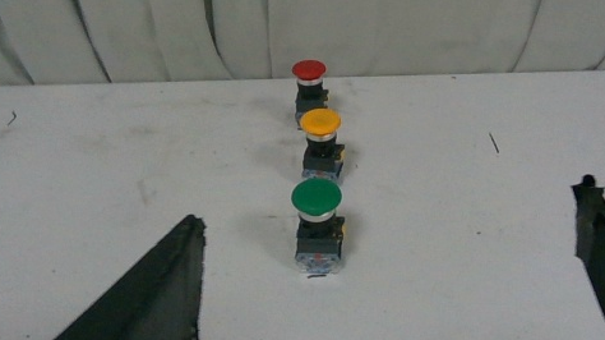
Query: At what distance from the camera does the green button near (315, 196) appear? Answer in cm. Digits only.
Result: 38.8
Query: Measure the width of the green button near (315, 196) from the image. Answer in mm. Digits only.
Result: 38
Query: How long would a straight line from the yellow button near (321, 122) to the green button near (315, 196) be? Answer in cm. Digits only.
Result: 10.7
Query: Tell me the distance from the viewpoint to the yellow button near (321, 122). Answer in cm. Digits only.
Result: 48.1
